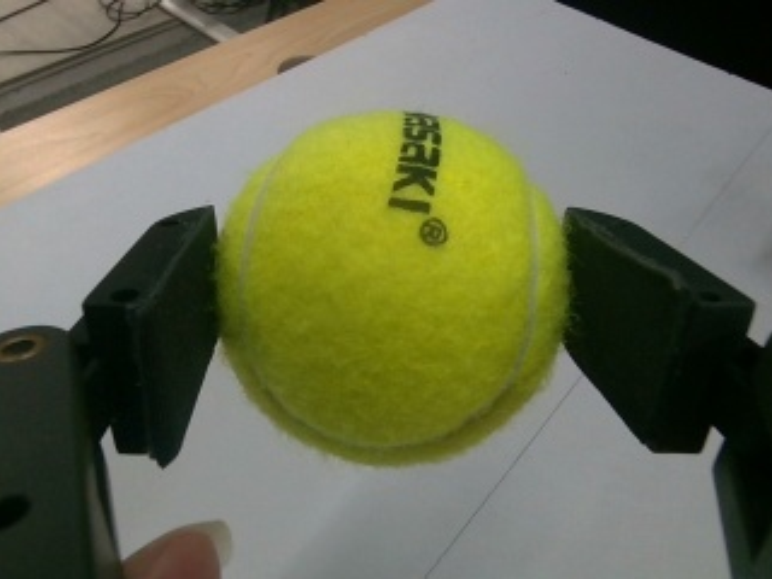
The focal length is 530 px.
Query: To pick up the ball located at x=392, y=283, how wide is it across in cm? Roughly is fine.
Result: Approximately 7 cm.
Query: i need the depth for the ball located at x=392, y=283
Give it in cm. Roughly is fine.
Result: Approximately 9 cm.
